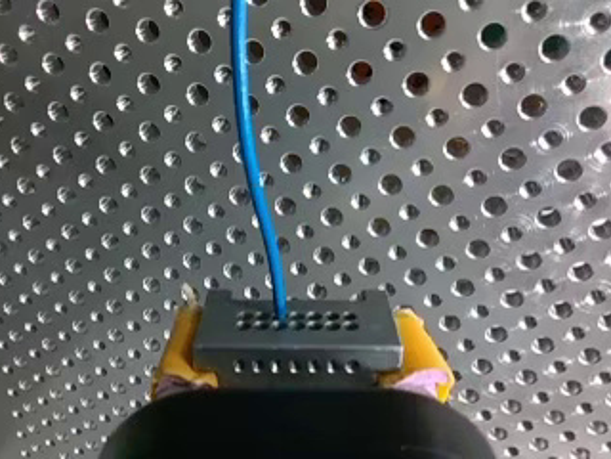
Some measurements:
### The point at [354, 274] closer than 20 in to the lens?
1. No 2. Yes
2

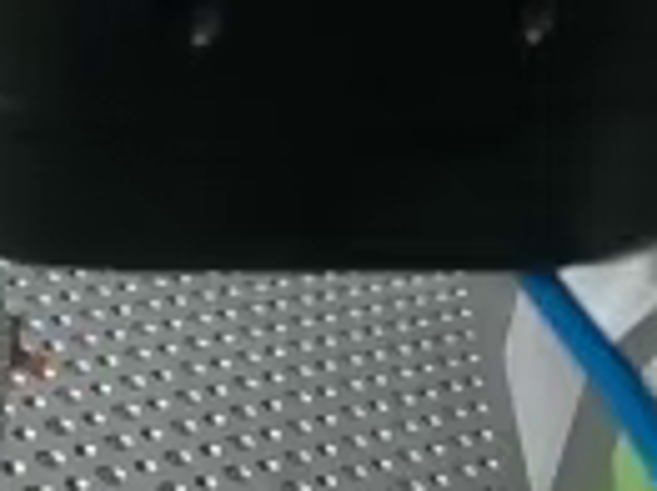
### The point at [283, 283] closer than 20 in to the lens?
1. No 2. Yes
1

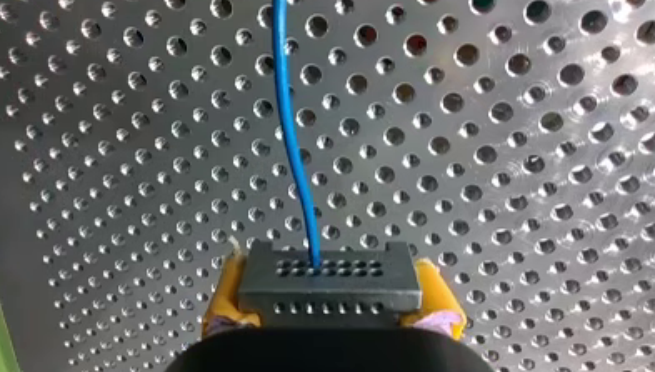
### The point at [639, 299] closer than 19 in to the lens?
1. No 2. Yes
2

